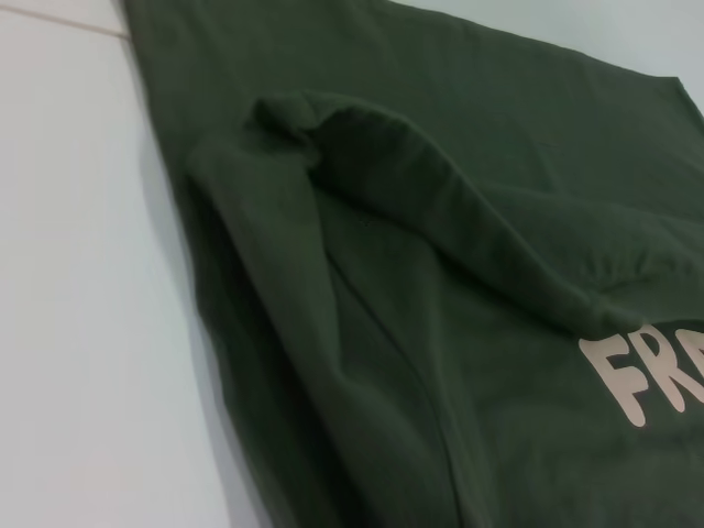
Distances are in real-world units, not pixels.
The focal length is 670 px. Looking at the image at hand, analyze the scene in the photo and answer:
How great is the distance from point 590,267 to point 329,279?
0.156 metres

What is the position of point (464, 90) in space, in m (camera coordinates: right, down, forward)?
(0.072, -0.106, 0.401)

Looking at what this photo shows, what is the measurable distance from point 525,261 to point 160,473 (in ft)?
0.530

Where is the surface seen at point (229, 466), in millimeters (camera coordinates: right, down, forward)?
(-33, 57, 193)

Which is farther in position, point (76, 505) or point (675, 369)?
point (675, 369)

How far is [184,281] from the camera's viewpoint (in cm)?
22.6

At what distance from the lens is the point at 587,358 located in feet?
0.956

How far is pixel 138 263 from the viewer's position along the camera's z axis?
0.222 m

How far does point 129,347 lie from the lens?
20.2cm

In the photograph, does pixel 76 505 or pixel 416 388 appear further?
pixel 416 388

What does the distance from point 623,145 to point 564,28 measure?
0.529 feet

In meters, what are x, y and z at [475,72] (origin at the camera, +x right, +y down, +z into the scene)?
(0.082, -0.123, 0.422)

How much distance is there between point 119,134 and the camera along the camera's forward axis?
0.832 feet

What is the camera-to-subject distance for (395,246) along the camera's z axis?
269mm

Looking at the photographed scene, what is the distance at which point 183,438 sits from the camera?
19.2cm

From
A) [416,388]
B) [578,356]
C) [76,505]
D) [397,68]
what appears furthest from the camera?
[397,68]

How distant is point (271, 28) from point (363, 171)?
0.127m

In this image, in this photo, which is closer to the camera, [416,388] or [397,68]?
[416,388]

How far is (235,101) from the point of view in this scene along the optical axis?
29.0 cm

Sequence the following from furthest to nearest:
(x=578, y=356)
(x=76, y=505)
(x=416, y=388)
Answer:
(x=578, y=356), (x=416, y=388), (x=76, y=505)

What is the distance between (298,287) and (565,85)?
1.095ft

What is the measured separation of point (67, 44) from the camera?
0.270 meters

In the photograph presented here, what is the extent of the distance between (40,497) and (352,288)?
123 millimetres
